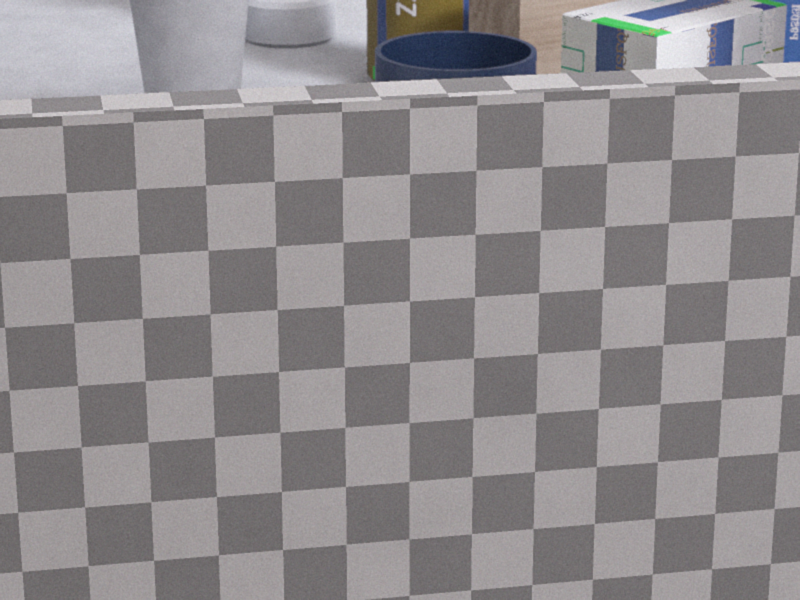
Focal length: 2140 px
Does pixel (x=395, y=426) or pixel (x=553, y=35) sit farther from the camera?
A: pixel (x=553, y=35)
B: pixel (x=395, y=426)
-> A
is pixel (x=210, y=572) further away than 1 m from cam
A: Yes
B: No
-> B
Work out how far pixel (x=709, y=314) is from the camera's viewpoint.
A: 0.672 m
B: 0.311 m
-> A
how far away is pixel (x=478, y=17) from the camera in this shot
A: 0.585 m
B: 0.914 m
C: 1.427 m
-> C
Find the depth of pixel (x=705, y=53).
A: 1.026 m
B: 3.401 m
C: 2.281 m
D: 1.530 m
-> A
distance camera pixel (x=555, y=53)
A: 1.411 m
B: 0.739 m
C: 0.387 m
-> A
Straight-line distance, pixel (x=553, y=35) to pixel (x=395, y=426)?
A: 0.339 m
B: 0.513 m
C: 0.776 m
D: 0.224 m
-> C
